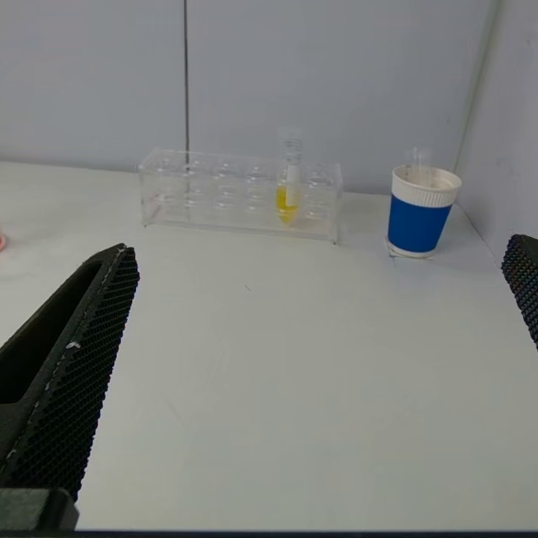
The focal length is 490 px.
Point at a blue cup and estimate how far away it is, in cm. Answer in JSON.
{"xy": [427, 185], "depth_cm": 56.2}
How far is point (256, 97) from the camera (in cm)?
68.9
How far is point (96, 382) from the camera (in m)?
0.099
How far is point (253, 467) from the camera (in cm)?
31.1
